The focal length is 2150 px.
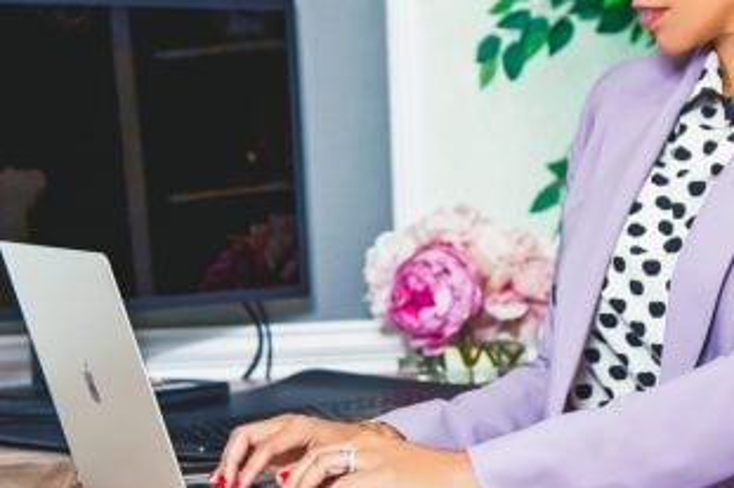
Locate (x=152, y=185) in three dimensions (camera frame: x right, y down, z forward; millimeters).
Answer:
(-254, -70, 2591)

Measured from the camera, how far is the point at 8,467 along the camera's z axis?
6.89 ft

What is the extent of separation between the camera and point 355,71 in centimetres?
299

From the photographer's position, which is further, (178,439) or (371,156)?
(371,156)

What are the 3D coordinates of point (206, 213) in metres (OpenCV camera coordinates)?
(-0.19, -0.04, 2.66)

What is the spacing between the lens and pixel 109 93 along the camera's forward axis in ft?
8.40

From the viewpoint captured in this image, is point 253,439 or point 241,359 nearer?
point 253,439

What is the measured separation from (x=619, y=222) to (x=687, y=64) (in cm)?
21

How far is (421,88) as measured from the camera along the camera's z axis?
2992 millimetres

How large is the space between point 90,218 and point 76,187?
40mm

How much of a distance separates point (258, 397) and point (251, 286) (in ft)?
0.75

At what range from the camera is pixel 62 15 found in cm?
253

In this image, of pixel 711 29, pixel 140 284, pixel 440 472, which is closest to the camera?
pixel 440 472

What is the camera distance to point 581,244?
6.97ft

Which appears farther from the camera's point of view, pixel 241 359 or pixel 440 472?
pixel 241 359

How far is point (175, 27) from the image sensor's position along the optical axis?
2.62 meters

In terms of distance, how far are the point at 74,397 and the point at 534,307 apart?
1.04 m

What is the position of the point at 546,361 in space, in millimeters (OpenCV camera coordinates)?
(181, 120, 2174)

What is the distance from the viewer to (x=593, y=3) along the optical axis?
10.0 feet

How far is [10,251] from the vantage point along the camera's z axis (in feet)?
5.99

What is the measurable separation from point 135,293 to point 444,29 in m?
0.66

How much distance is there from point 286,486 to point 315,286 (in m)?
1.28

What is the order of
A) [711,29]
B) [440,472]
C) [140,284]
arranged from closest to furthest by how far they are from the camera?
[440,472] → [711,29] → [140,284]
